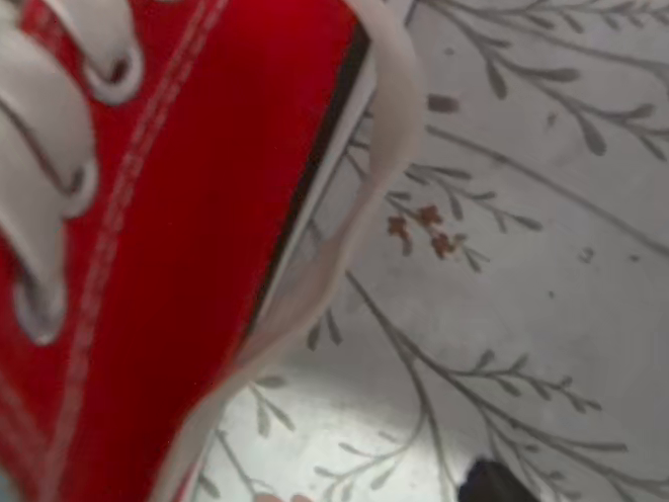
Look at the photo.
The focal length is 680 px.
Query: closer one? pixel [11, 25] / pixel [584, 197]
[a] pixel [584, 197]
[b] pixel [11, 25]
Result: b
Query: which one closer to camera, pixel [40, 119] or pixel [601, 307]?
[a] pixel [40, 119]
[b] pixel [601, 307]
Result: a
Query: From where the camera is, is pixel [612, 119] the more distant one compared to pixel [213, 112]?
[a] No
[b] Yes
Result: b
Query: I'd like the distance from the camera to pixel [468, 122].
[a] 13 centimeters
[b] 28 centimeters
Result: a
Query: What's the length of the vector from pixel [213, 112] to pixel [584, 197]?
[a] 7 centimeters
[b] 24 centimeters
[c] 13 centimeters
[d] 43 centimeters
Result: a
